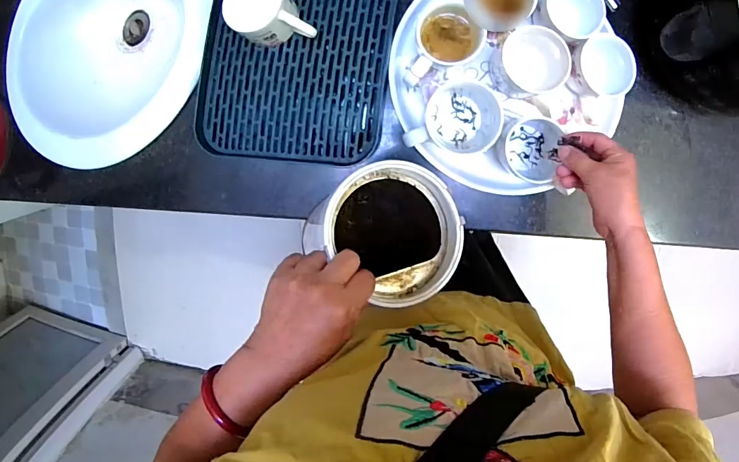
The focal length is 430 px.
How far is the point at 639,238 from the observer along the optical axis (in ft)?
1.182

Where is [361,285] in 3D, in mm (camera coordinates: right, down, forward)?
(-7, 44, 351)

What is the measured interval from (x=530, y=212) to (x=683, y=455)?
0.398 meters

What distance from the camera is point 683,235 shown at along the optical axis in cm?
54.1

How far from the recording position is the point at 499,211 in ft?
1.828

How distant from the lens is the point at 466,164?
20.70 inches

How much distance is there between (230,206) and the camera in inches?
22.66

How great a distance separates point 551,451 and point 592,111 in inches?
17.43

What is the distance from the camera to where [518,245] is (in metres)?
1.218

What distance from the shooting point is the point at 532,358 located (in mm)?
350

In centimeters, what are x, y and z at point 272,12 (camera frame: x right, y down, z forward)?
(-11.6, -23.5, 42.5)

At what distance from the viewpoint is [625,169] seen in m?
0.374

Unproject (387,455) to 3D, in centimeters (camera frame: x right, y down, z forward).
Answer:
(0.5, 12.6, 22.3)

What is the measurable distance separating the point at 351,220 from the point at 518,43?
0.905 feet

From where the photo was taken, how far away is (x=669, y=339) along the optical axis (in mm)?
334

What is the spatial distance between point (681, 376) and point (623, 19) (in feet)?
1.557

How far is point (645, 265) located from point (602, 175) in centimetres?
10.0

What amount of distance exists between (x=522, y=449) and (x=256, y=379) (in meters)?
0.213
